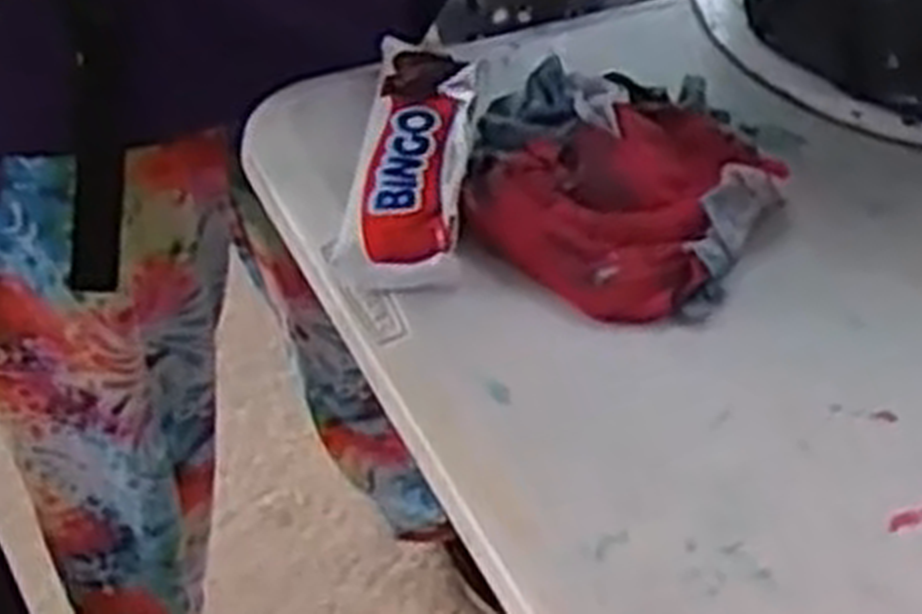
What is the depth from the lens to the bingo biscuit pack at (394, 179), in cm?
60.6
